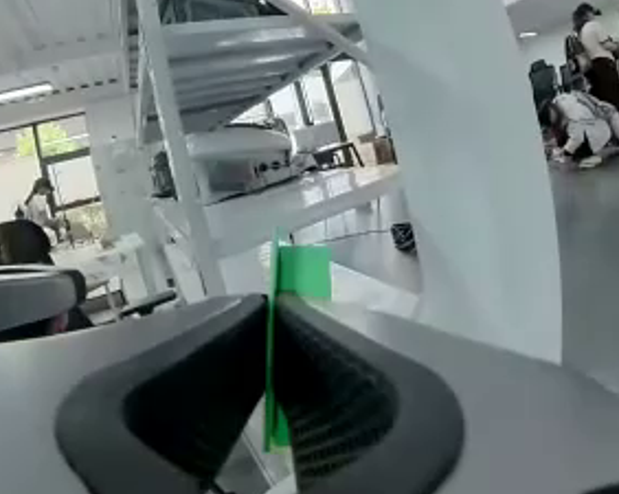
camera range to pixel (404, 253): 2331 mm
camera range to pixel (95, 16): 2376 mm
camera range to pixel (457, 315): 736 mm
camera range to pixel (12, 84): 2909 mm
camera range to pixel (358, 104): 5386 mm
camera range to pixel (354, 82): 5317 mm
